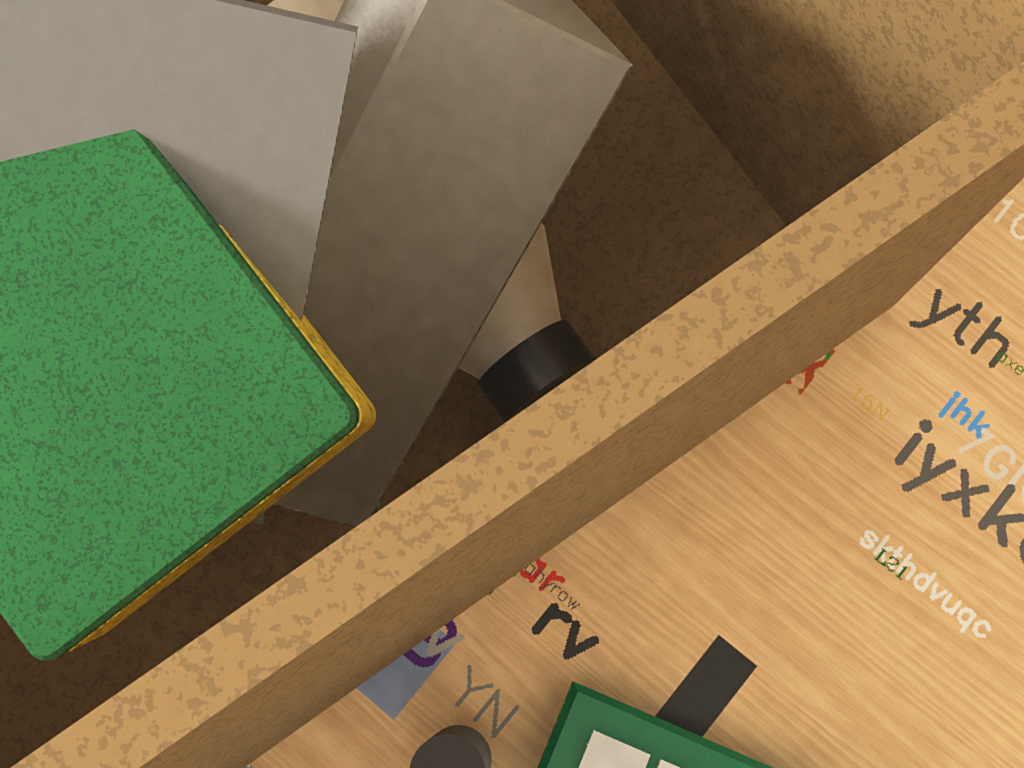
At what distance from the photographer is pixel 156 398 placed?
246mm

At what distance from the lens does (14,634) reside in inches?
15.36

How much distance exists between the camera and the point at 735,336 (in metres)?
0.233

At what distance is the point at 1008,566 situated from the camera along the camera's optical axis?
39.4 centimetres

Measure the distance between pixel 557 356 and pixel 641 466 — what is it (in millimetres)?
43

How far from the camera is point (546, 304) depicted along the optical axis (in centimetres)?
37.0

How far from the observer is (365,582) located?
226 mm

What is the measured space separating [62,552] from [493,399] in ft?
0.481

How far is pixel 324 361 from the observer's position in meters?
0.253

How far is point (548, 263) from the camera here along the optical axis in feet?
1.234

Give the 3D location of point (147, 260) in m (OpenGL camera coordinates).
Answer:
(-0.064, 0.022, -0.247)

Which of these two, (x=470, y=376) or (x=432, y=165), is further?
(x=470, y=376)

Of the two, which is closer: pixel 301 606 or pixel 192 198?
pixel 301 606

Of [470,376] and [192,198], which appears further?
[470,376]

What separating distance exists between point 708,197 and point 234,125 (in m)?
0.195

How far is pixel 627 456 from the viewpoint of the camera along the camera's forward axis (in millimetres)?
286

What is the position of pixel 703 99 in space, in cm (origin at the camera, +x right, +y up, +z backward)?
(5.5, 8.2, -40.6)

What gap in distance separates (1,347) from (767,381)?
7.30 inches

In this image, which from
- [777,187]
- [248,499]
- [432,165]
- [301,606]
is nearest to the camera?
[301,606]

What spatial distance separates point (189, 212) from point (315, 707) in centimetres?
15.5

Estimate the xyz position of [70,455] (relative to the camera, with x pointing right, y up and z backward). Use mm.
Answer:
(-77, -12, -247)

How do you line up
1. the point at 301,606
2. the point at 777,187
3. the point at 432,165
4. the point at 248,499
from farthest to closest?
the point at 777,187, the point at 432,165, the point at 248,499, the point at 301,606

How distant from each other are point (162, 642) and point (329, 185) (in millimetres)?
159
